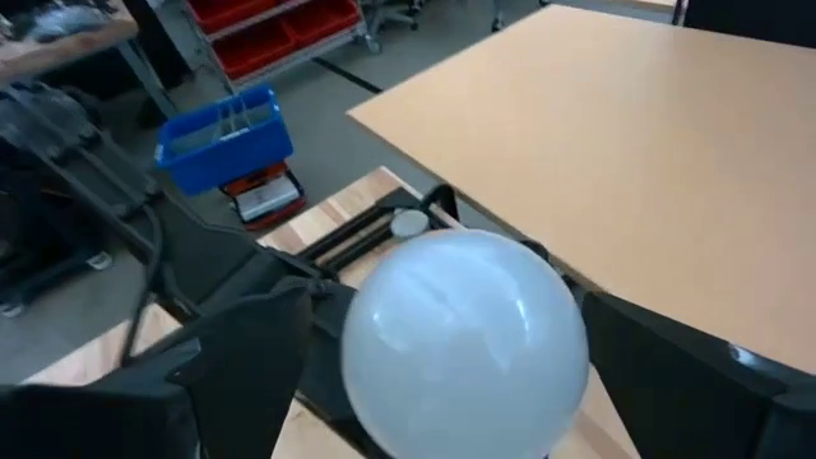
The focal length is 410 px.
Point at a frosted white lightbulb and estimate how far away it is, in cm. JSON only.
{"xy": [466, 338], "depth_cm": 8.7}
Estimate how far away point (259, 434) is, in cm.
7.8
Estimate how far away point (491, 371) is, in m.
0.09
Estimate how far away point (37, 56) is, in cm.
170.1
